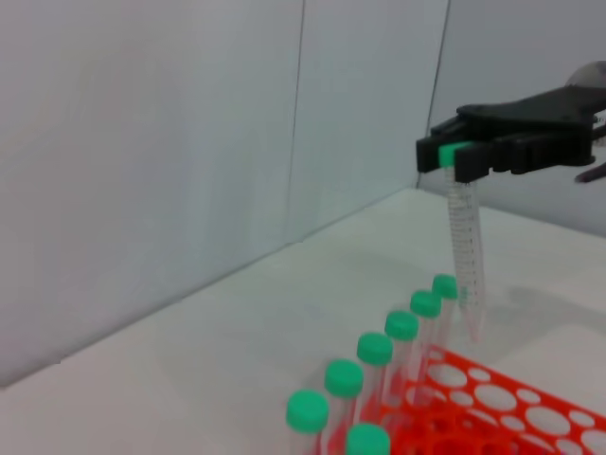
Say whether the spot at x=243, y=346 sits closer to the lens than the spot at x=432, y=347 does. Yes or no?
No
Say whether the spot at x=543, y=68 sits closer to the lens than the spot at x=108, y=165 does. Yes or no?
No
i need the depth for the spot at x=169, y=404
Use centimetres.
Around 45 cm
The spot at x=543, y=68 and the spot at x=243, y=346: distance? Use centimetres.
Around 62 cm
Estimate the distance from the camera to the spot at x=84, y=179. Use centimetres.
Around 45 cm
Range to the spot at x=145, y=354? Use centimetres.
Around 50 cm
